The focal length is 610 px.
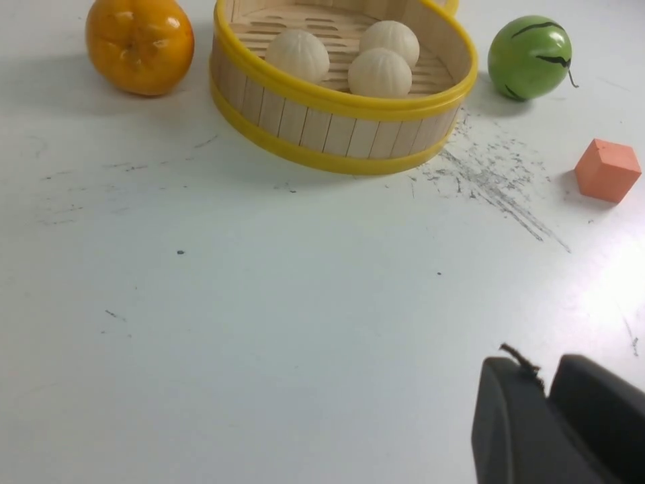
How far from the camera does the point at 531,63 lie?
562 mm

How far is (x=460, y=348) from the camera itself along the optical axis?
0.383 metres

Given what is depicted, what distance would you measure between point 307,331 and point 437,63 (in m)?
0.324

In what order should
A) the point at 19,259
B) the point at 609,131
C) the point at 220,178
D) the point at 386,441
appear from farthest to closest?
the point at 609,131 > the point at 220,178 > the point at 19,259 > the point at 386,441

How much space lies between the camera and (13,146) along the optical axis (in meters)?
0.422

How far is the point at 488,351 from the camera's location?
15.24 inches

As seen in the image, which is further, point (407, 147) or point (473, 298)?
point (407, 147)

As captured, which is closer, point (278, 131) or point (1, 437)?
point (1, 437)

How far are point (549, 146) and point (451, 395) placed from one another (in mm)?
304

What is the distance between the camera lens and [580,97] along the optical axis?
0.645 metres

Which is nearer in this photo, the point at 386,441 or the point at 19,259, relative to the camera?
the point at 386,441

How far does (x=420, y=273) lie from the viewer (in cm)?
42.1

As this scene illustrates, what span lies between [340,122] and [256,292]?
0.483 feet

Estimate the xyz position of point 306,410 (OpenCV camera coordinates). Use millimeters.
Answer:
(-9, 92, 331)

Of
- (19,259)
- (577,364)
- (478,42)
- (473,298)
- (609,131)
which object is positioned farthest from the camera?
(478,42)

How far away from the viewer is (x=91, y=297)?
35.1cm

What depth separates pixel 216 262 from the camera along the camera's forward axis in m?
0.389

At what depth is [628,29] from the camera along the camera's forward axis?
2.623ft

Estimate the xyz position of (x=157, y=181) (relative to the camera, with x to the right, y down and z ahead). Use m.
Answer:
(-0.117, -0.043, 0.429)

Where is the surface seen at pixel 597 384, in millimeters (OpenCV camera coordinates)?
(46, 24, 104)

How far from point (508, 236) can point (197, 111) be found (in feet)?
0.871

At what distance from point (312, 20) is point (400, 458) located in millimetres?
417

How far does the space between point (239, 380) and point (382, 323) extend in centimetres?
10.0
